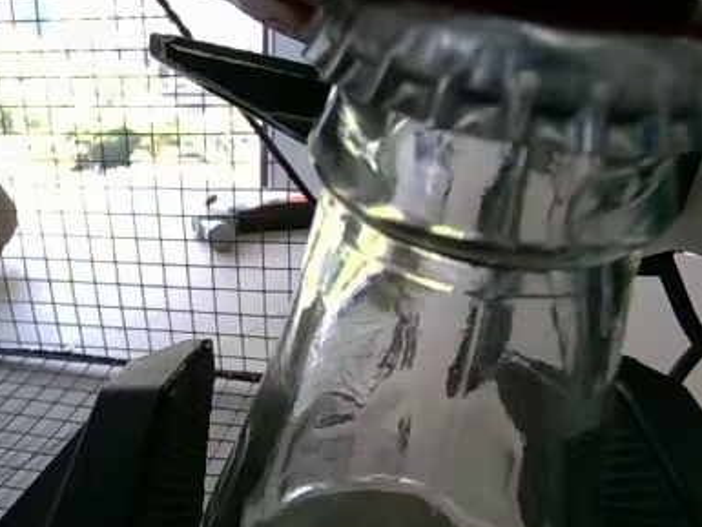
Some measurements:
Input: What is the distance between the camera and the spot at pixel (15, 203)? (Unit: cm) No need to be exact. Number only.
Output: 57
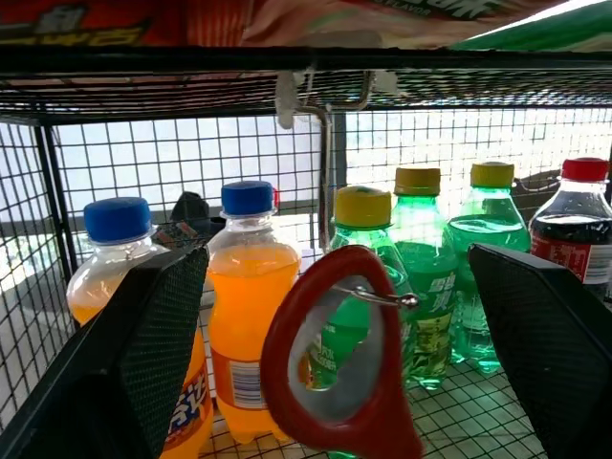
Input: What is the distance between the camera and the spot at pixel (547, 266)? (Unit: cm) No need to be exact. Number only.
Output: 7
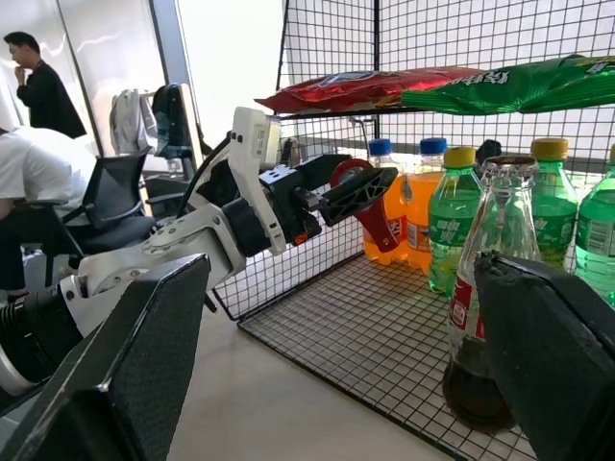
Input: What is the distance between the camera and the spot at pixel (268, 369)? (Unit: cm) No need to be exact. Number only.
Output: 33
